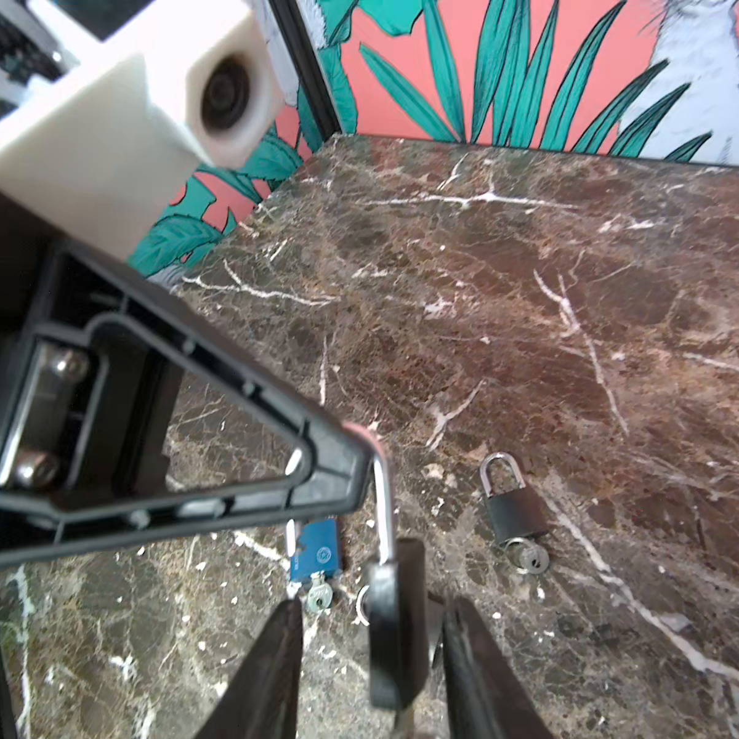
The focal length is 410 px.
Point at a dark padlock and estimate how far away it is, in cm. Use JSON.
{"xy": [515, 506], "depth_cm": 26.6}
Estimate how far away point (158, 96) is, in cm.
10.3
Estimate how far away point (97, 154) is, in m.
0.105
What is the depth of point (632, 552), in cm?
24.3
